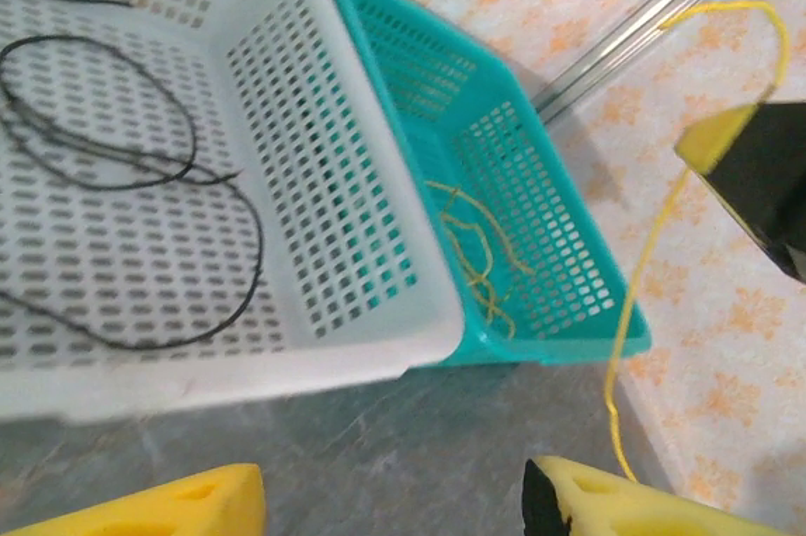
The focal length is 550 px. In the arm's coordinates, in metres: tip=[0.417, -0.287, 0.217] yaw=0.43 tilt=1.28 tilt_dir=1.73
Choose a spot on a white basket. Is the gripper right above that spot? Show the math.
White basket: at (235, 25)
Going straight down, the gripper lands: below the picture
Offset right in the picture ≈ -0.031 m
Offset up in the picture ≈ 0.393 m
Picture right, in the arm's axes = (cos(yaw), sin(yaw)) = (cos(0.43), sin(0.43)) = (0.909, 0.417)
Picture up, in the arm's axes = (-sin(yaw), cos(yaw)) = (-0.417, 0.909)
Move = offset right × picture right + offset up × picture up = -0.031 × (0.909, 0.417) + 0.393 × (-0.417, 0.909) = (-0.192, 0.344) m
Goal = tip + move = (0.417, -0.287) + (-0.192, 0.344) = (0.225, 0.057) m
Length of the move = √((-0.192)² + 0.344²) = 0.394 m
Lined up (within 0.02 m)? 0.394 ≥ 0.02, so no
